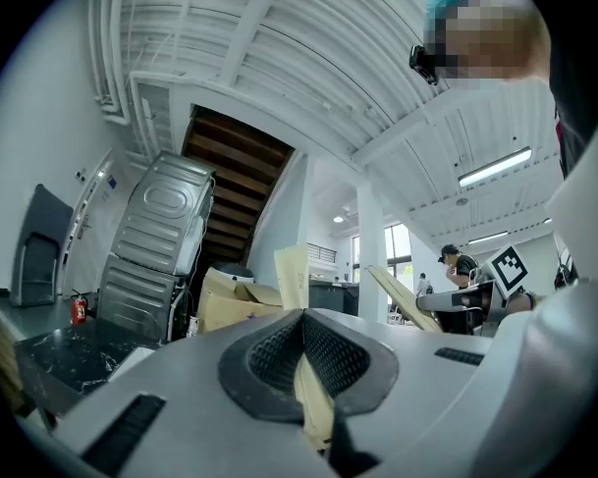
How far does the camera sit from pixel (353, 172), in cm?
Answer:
166.2 cm.
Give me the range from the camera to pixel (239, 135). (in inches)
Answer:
53.6 in.
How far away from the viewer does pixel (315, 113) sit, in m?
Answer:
1.272 m.
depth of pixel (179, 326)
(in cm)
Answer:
79.0 cm.
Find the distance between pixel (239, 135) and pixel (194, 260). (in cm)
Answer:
136.1 cm.
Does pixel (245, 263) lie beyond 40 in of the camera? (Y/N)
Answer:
Y.
